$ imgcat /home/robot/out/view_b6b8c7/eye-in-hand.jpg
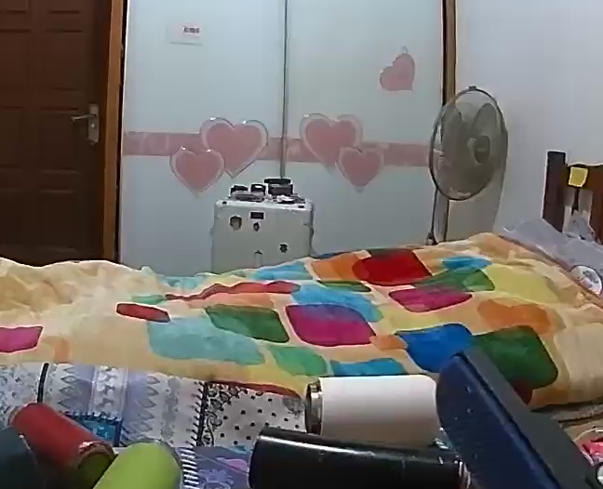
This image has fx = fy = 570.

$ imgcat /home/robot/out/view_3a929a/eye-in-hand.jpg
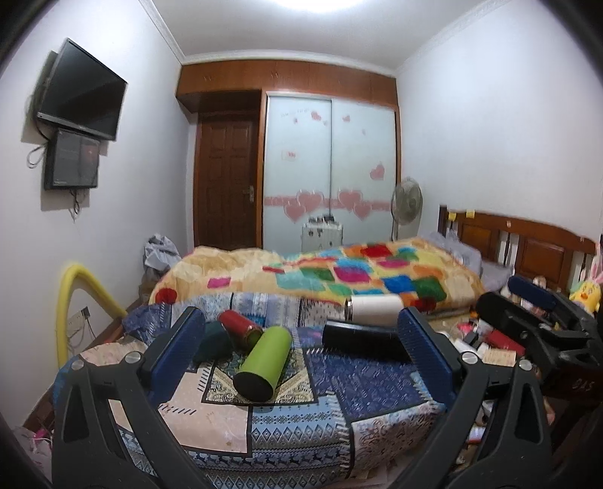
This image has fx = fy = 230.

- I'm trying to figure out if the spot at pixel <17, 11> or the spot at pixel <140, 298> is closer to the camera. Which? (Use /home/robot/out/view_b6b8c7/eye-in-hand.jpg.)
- The spot at pixel <140, 298>
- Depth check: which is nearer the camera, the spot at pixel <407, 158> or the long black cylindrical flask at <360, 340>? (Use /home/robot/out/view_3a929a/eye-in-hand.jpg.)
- The long black cylindrical flask at <360, 340>
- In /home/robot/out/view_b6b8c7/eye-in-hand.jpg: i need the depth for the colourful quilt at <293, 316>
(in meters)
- 1.08 m
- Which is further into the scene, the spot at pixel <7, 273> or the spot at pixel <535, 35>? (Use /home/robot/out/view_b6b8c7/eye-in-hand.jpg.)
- The spot at pixel <535, 35>
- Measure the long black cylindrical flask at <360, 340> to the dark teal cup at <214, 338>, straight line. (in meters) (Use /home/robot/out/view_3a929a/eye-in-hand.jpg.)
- 0.28 m
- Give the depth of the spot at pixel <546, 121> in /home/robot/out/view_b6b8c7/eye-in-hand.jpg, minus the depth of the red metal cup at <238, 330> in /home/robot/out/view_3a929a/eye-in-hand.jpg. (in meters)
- 1.51 m
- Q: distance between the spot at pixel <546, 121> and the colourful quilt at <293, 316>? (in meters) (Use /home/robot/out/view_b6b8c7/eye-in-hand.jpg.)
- 1.40 m
